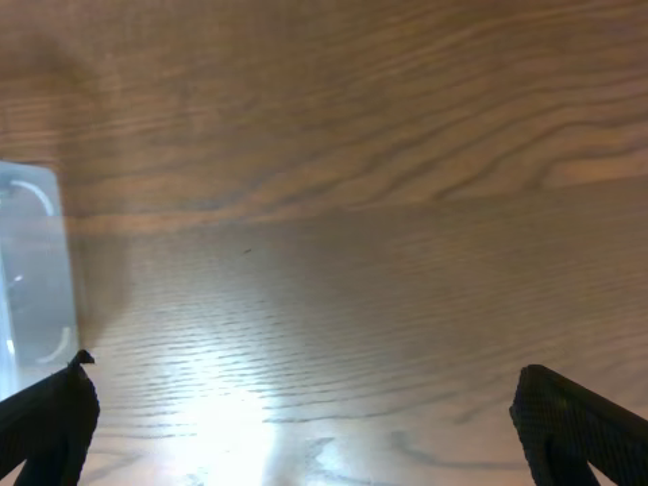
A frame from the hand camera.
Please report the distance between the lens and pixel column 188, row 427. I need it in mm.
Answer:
The camera is 352 millimetres from pixel column 188, row 427.
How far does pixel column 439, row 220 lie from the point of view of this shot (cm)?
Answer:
Estimated at 33.0 centimetres.
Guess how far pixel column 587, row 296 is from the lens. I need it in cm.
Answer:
It's about 33.9 centimetres away.
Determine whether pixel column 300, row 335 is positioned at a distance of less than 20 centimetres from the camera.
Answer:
nope
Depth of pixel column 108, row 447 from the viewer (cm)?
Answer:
35.4 centimetres, roughly.
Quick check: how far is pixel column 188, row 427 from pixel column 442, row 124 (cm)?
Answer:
Roughly 30.8 centimetres in a straight line.
